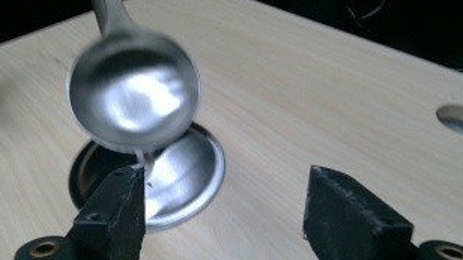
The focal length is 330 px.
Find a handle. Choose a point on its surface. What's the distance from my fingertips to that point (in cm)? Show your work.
Where the fingertips would meet: pixel (219, 182), depth ≈ 11.2 cm
Handle: pixel (113, 17), depth ≈ 20.3 cm
Forward = object depth − fingertip depth = 20.3 − 11.2 = 9.1 cm
Right of the fingertips ≈ -5.9 cm
Down from the fingertips ≈ -9.8 cm
Distance = √(forward² + right² + down²) = √(9.1² + (-5.9)² + (-9.8)²) = 14.6 cm
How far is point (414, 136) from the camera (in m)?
0.321
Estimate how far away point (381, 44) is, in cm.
166.3
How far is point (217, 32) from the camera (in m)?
0.493
